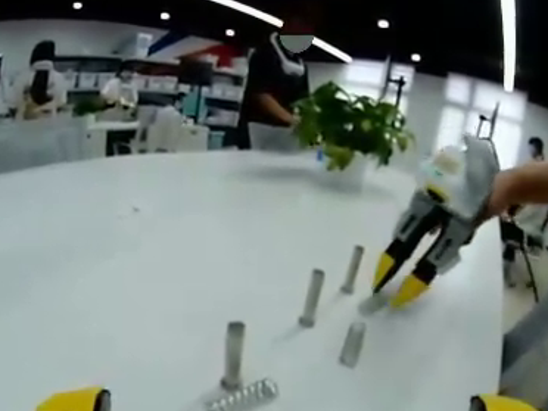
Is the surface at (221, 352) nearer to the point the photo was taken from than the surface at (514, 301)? yes
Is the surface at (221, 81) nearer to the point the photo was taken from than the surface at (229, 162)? no
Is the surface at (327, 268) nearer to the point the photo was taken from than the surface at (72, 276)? no
